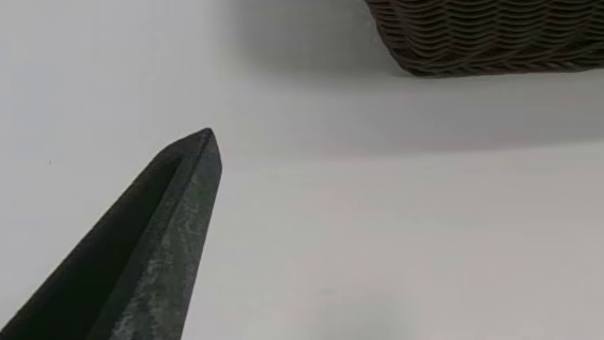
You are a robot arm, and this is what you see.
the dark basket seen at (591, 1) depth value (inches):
10.9
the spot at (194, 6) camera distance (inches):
15.7
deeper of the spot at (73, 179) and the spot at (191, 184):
spot at (73, 179)
